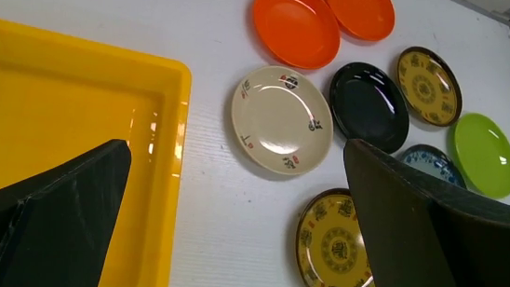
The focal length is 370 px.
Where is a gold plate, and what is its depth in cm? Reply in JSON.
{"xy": [429, 85], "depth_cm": 64.4}
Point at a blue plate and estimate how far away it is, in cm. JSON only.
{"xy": [425, 157], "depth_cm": 57.6}
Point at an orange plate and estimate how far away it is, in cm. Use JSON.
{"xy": [297, 27], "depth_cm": 56.0}
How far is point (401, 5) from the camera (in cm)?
69.8
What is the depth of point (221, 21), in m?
0.51
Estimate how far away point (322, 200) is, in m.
0.47
